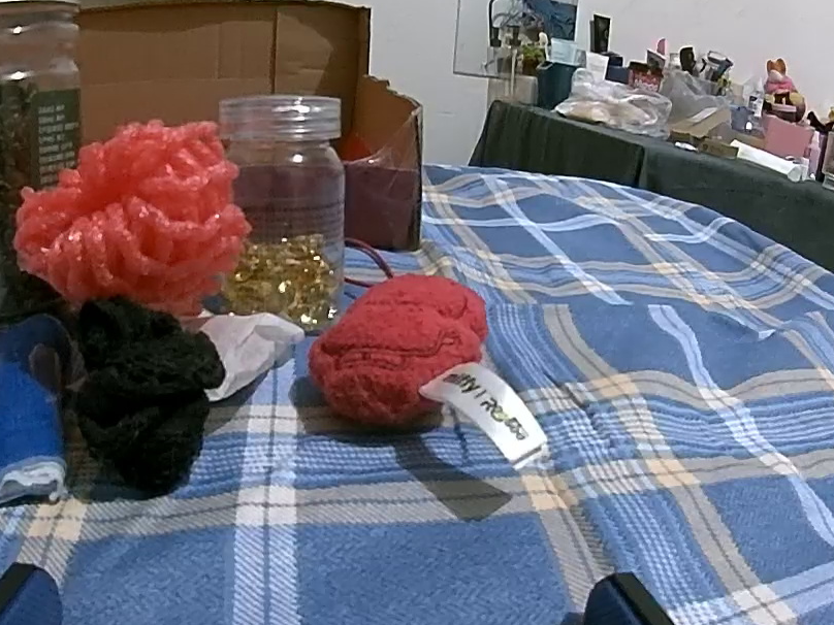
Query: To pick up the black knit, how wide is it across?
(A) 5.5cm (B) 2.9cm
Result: (B) 2.9cm
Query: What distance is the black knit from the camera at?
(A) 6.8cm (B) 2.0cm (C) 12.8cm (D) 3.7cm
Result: (C) 12.8cm
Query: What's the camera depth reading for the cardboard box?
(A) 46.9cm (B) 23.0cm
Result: (A) 46.9cm
